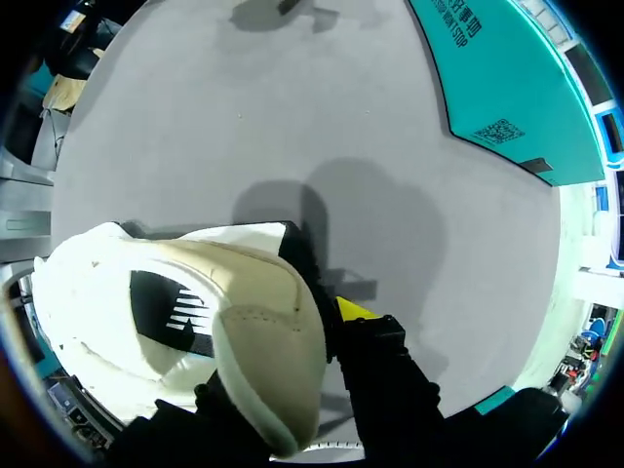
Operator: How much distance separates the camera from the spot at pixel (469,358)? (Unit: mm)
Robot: about 163 mm
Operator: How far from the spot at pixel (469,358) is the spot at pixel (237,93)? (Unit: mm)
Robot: about 386 mm
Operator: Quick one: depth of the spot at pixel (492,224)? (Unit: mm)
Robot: about 162 mm
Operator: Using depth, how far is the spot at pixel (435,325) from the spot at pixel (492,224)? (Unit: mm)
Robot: about 122 mm
